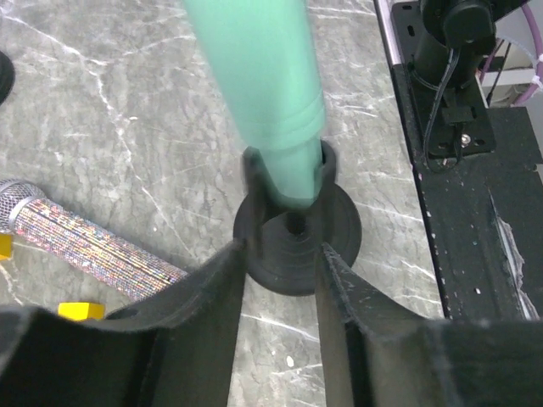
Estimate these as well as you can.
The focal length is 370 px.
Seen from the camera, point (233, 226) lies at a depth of 345 mm.
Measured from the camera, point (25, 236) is 326 mm away.
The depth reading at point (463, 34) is 269 mm.
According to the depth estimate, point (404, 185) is 345 mm from the camera.
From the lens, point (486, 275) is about 306 mm away.
